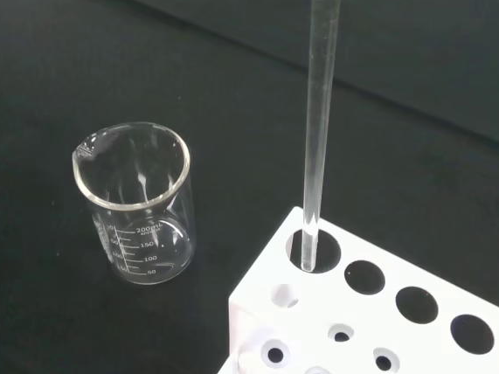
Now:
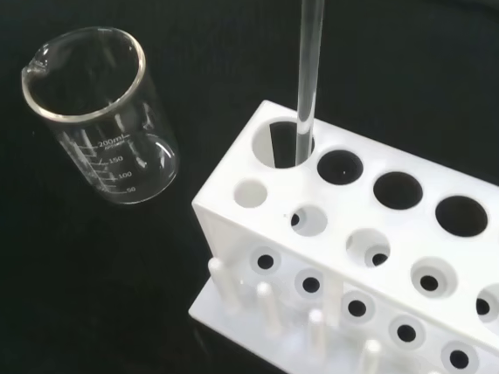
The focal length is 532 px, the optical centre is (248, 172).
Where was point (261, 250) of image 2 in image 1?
[273, 343]
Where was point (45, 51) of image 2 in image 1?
[93, 139]
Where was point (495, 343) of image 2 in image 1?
out of view
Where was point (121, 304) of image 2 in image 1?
out of view
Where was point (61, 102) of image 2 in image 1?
[100, 184]
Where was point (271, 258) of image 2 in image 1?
[281, 352]
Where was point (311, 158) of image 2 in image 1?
[339, 265]
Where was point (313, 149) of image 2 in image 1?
[340, 256]
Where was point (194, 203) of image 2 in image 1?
[230, 300]
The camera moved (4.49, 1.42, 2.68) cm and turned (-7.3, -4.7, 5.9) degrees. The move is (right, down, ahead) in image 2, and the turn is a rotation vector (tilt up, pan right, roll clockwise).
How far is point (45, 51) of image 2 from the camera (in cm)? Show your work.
Same point in image 1: (93, 139)
Lens distortion: small
Without the rotation = (93, 139) rotated by (7.3, 4.7, -5.9) degrees = (131, 85)
Parallax in x = 131 - 45 = 86 px
Pixels from centre = 131 - 248 = -117 px
Depth = (focal length × move right - pixels from centre × move ahead) / parallax = (532 × 4.49 - (-117) × 2.68) / 86 = (2388.68 - (-313.56)) / 86 = 2702.24 / 86 = 31.4 cm
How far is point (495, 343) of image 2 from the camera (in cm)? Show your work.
Same point in image 1: out of view, so can't triangulate
Estimated depth ≈ 20.7 cm
